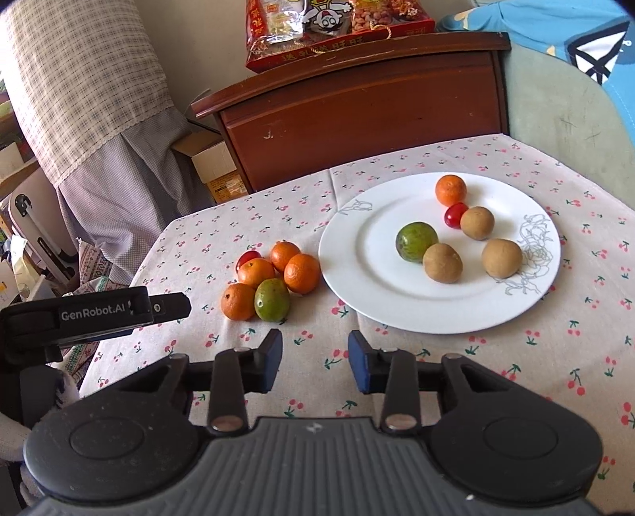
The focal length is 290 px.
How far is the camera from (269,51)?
488 millimetres

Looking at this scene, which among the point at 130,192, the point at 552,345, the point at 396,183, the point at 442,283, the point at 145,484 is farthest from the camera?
the point at 130,192

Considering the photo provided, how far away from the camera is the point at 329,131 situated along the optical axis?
402mm

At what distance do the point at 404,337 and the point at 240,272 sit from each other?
145 mm

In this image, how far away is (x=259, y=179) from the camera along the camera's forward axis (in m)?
0.46

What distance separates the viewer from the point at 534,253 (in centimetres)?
17.3

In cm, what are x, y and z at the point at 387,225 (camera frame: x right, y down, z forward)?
(6.7, -3.7, 26.0)

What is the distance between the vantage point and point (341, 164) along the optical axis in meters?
0.43

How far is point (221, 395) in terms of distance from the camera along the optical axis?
0.07 meters

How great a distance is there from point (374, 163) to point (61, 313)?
38.3cm

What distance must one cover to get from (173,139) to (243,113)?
28.8cm

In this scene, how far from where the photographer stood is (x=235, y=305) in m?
0.22

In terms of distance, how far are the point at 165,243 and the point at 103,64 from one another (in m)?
0.43

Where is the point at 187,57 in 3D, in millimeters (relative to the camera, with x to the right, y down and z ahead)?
(-362, -603, 637)

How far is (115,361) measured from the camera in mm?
239

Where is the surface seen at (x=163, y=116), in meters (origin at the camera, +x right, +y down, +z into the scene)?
(-0.347, -0.347, 0.557)

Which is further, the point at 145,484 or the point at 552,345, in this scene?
the point at 552,345

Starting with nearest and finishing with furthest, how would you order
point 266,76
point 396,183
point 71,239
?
point 396,183, point 266,76, point 71,239

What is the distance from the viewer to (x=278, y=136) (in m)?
0.41

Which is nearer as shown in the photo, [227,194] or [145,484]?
[145,484]

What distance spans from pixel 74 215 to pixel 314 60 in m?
0.62

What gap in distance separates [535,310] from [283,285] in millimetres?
183

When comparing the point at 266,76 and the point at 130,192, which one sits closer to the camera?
the point at 266,76
